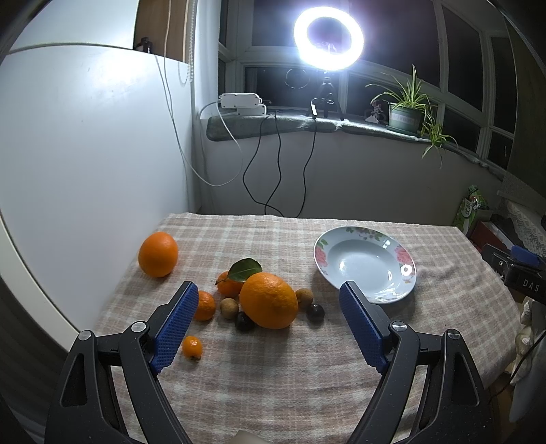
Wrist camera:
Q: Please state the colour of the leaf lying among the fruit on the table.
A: The leaf is green.
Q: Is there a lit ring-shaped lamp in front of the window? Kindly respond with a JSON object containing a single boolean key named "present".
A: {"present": true}
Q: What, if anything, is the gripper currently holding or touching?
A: Nothing.
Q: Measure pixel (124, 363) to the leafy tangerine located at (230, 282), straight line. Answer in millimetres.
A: That's roughly 225 millimetres.
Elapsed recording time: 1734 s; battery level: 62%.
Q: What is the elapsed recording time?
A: 1734 s
